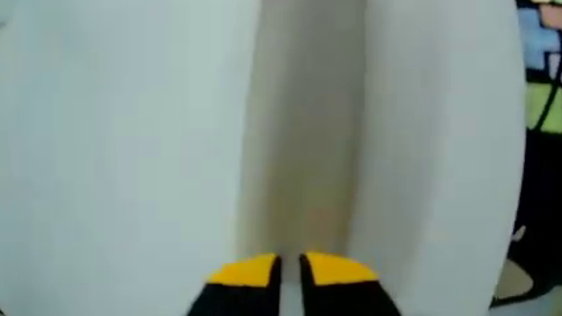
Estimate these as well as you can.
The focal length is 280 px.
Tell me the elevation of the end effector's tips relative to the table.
0.8 inches
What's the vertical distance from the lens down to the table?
5.8 inches
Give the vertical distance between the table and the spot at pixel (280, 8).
0.8 inches
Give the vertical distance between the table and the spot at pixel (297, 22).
0.8 inches
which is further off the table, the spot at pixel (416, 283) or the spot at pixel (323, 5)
The spot at pixel (323, 5)
